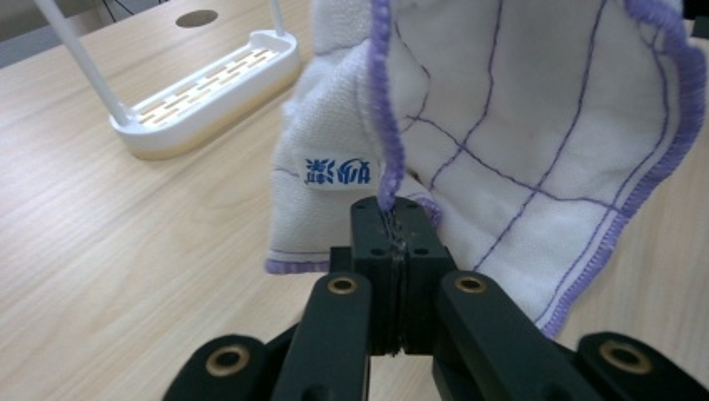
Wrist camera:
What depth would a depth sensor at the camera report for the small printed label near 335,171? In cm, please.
10.9 cm
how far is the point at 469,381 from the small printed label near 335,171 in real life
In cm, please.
6.6 cm
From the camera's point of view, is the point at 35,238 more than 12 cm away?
yes
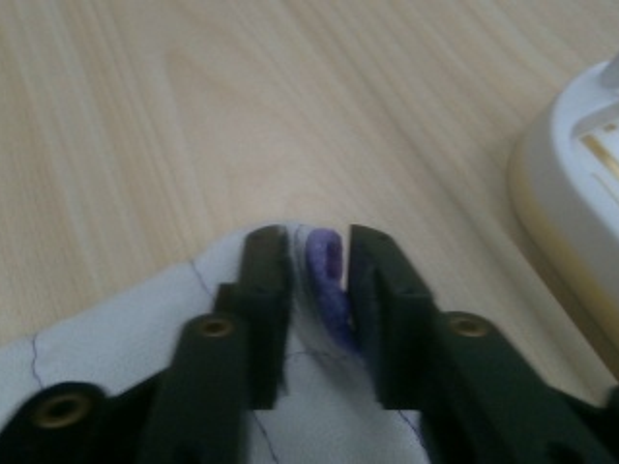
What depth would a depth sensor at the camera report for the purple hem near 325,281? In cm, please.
9.5 cm
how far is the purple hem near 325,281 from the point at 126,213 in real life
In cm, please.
7.1 cm
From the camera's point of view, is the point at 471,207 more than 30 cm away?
no
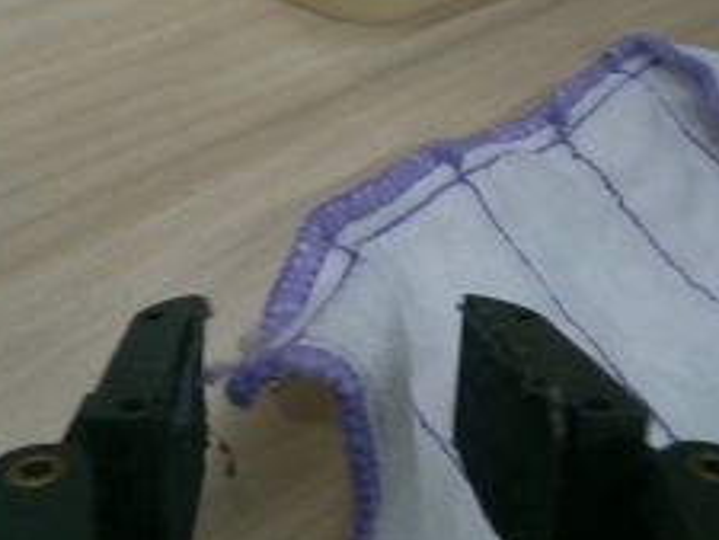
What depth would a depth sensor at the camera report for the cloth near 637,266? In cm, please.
17.6 cm
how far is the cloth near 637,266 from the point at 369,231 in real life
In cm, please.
6.9 cm
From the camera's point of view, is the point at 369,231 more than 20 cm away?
no
